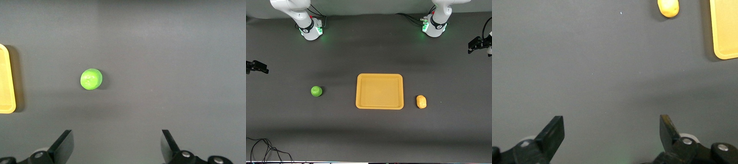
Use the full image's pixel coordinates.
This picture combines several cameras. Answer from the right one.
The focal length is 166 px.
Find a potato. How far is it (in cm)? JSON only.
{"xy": [668, 1], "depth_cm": 47.7}
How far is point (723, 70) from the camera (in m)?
0.557
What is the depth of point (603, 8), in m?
0.522
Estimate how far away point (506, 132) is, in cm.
59.1
